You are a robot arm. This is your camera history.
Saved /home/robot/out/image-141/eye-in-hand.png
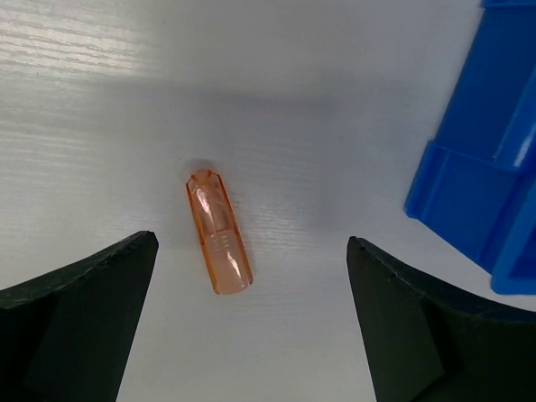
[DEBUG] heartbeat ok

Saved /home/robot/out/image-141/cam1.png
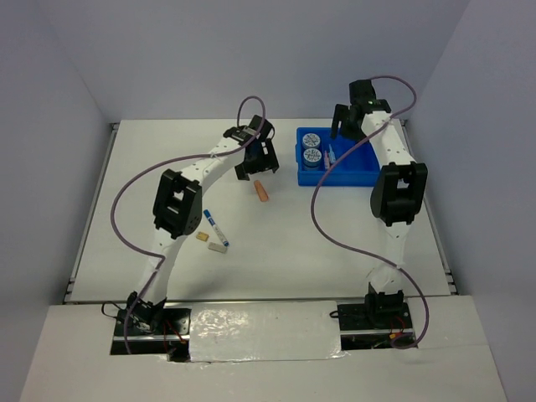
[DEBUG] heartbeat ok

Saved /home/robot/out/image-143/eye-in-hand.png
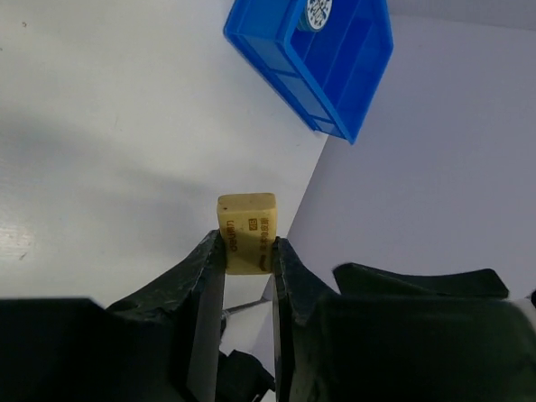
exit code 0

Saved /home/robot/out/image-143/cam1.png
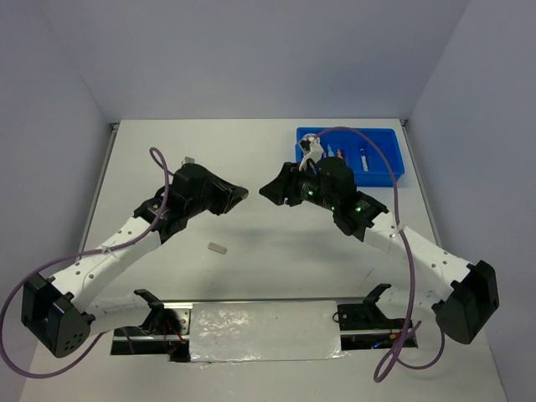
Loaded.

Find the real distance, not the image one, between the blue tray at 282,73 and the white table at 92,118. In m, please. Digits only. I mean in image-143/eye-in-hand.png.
0.234
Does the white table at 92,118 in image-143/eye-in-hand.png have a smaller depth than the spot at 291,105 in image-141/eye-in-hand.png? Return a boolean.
False
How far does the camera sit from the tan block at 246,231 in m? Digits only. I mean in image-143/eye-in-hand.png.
0.136
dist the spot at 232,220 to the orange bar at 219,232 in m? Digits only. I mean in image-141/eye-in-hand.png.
0.011
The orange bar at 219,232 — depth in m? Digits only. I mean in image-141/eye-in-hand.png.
0.209
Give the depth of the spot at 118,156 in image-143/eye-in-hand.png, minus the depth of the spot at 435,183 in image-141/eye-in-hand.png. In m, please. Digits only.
0.109
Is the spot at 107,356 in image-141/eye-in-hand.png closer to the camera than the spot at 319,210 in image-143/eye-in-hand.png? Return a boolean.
True
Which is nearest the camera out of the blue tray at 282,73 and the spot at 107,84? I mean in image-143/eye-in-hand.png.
spot at 107,84
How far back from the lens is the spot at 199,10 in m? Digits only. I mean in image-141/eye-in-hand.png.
0.168
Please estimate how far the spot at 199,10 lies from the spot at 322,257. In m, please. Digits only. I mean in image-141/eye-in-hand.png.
0.169
